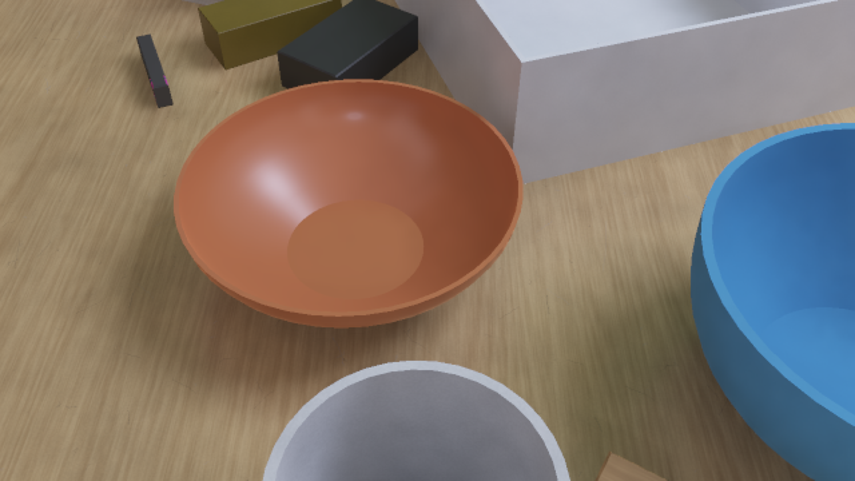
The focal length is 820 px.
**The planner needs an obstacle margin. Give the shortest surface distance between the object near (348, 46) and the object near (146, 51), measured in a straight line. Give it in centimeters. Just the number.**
6.1

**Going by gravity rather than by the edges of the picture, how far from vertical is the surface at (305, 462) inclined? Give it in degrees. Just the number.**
0

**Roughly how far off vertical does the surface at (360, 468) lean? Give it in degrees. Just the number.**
0

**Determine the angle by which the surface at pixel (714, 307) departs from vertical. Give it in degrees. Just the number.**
2

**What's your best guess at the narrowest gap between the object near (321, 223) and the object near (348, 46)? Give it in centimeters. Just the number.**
3.5

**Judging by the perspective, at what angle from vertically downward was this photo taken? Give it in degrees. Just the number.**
44

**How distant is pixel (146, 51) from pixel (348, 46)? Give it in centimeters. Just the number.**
11.7

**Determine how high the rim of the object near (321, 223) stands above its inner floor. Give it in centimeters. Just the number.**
4.1

